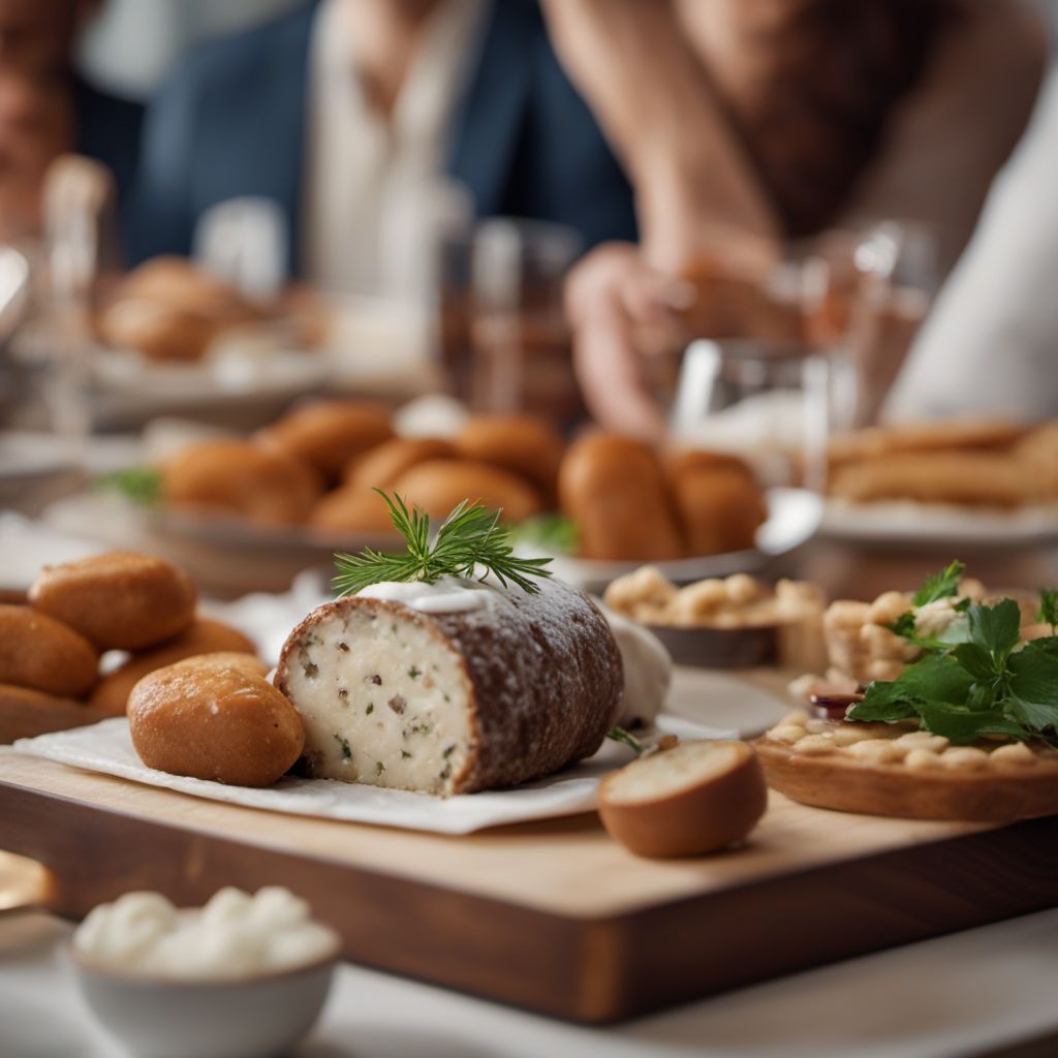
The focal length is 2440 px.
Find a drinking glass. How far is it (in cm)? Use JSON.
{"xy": [511, 319], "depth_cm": 167.4}
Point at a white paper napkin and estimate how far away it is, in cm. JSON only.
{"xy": [358, 797], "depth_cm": 78.6}
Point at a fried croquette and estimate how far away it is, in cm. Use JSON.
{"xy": [215, 722], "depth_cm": 79.3}
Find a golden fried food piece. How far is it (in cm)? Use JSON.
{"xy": [939, 479], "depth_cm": 140.2}
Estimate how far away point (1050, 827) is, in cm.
79.2
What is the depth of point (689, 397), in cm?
128.1
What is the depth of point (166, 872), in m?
0.77
